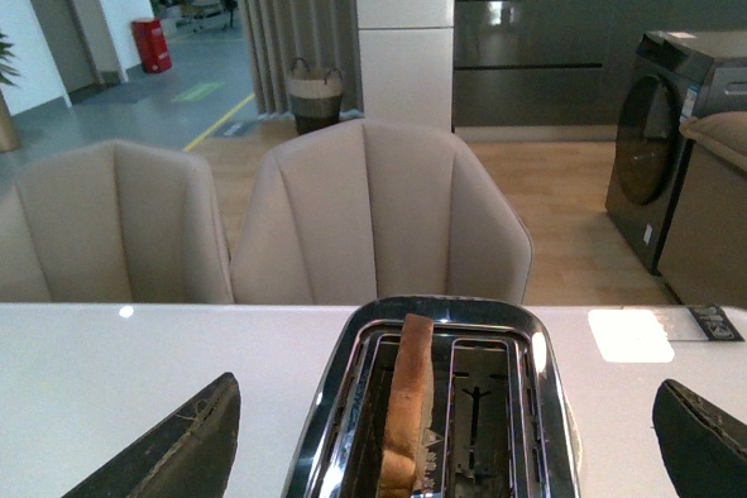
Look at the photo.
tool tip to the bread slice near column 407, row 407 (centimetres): 17
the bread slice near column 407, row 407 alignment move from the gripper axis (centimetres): left by 1 / down by 12
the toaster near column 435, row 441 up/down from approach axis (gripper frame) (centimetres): down by 14
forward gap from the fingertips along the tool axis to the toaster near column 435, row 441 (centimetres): 12
